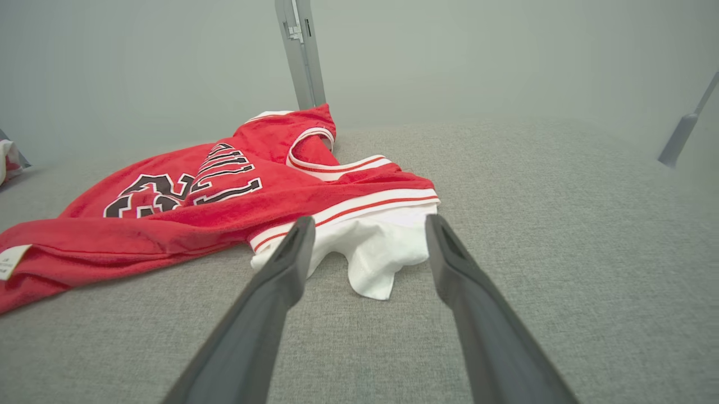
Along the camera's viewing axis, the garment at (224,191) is 24.4 centimetres out.
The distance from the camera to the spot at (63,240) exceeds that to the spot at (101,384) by 5.7 centimetres.
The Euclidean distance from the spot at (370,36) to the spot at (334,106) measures 18.5 centimetres.
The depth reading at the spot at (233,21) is 60.7 centimetres.
